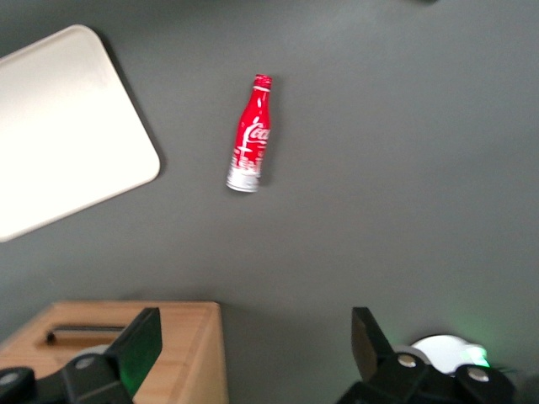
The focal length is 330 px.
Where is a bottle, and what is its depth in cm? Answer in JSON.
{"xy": [253, 125], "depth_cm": 50.9}
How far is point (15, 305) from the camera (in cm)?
65.3
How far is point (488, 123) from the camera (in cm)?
54.5
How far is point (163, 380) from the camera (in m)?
0.470
